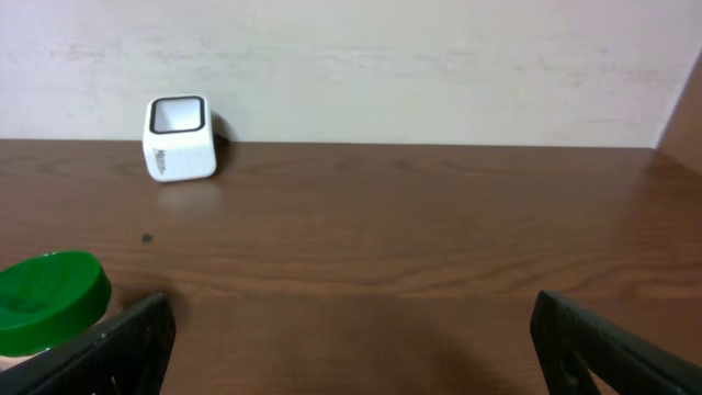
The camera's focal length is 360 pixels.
How far ahead, along the approach direction, is the green lid from the gripper fingers?

about 9.6 centimeters

What left-right shift would put the TCP in line with the green lid?

left: 17.5 centimeters

